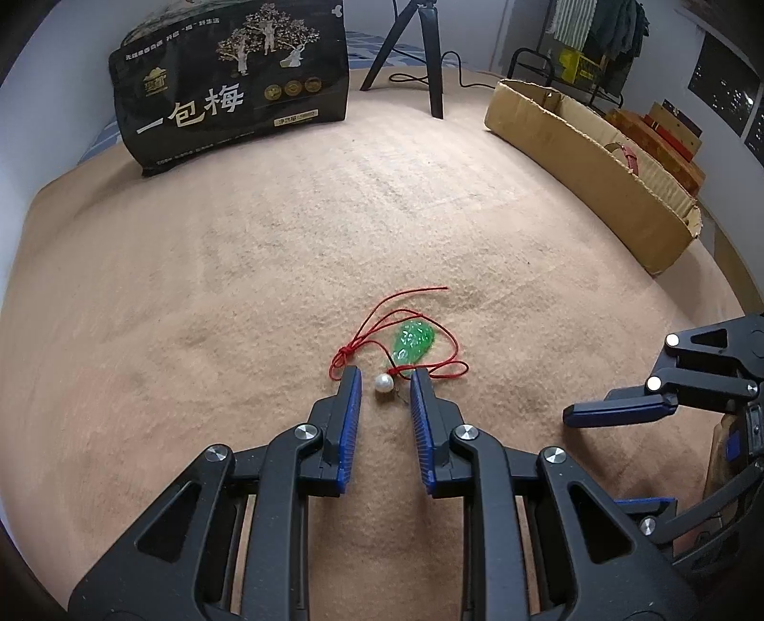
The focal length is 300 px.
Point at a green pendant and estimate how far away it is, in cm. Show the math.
Pixel: (415, 337)
Endpoints: (396, 337), (427, 350)
Span in pixels = sqrt((427 - 396)**2 + (350 - 337)**2) = 34 px
Actual span ~ 1.6 cm
Distance from the camera = focal length * actual span / span in pixels = 300 * 1.6 / 34 = 14.1 cm
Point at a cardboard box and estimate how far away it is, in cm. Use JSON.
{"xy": [555, 145], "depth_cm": 21.8}
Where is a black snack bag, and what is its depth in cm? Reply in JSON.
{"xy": [263, 63], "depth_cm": 19.0}
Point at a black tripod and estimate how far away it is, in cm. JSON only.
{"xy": [433, 68], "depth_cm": 27.0}
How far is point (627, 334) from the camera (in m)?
0.15
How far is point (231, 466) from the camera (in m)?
0.06
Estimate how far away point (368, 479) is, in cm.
10.5
